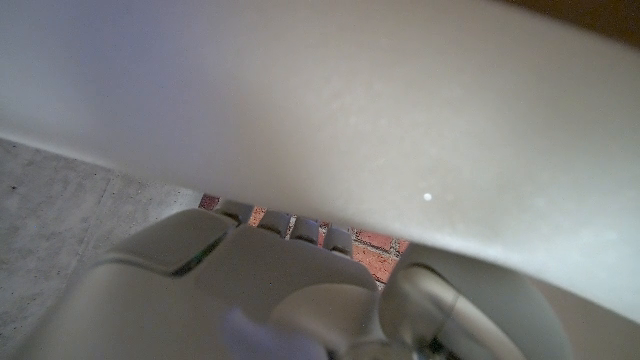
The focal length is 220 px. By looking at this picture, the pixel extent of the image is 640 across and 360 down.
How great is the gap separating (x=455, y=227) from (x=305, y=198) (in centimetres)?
3.6

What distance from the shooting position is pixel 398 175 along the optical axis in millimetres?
51

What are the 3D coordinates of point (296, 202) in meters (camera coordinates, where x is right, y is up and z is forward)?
(-0.007, -0.003, 0.054)

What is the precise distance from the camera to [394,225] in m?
0.05

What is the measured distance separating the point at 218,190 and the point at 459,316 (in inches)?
2.41

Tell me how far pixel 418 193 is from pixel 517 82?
0.091ft

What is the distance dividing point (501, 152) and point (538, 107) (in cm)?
1.0

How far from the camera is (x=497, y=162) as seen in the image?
0.05 m

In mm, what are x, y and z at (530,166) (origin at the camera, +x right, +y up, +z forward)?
(44, 4, 48)

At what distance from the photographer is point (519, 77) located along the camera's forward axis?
0.04 meters

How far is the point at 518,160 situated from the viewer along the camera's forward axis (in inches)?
1.88

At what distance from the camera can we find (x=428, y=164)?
0.163 feet

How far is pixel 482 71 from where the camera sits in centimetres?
4.5

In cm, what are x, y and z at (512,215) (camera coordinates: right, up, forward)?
(4.2, -0.6, 5.0)

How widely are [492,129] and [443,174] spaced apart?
0.042ft

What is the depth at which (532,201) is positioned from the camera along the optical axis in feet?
0.16

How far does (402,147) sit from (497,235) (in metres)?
0.03

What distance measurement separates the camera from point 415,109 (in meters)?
0.05
